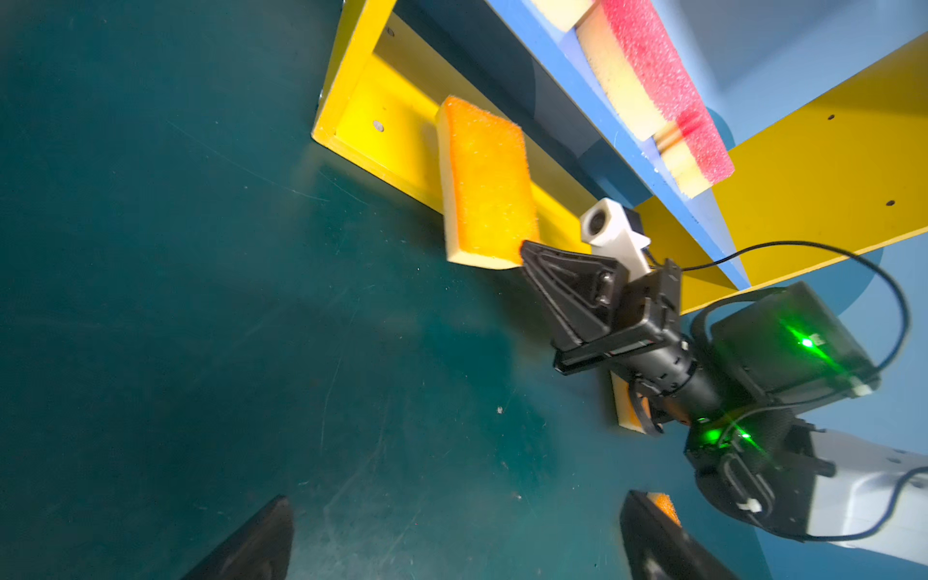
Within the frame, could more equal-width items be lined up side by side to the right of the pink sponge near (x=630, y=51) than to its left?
no
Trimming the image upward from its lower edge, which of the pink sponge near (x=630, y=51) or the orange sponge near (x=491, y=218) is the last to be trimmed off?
the pink sponge
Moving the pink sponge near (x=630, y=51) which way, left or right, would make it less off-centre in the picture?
left
